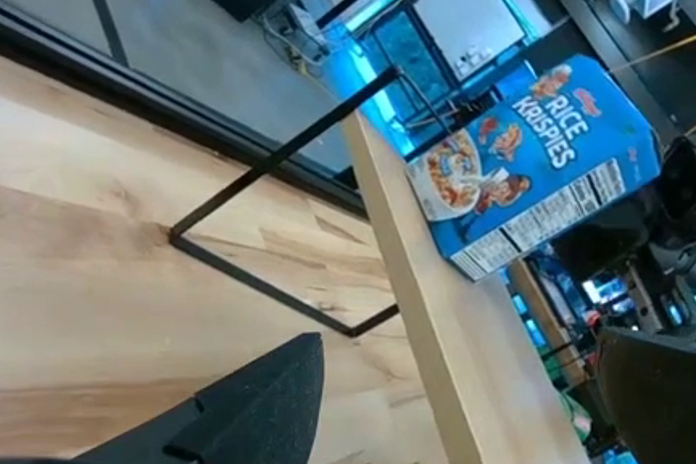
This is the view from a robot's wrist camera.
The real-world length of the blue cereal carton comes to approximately 116 millimetres.
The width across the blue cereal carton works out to 79 millimetres.
